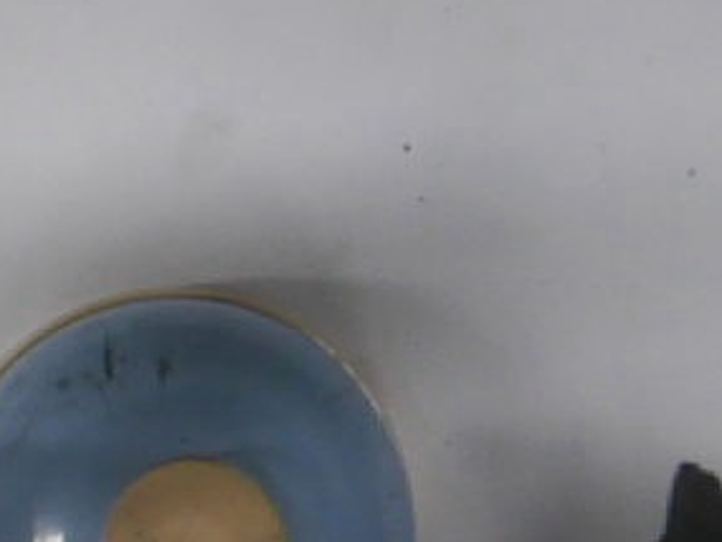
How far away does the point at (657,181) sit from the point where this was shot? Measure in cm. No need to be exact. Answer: 19 cm.
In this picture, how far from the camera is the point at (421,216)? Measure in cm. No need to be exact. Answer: 18 cm.
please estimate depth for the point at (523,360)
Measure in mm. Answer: 184 mm.
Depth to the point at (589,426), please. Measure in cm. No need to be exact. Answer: 18 cm.
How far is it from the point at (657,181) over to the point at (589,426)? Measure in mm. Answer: 38 mm.
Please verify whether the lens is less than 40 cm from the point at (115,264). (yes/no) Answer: Yes.
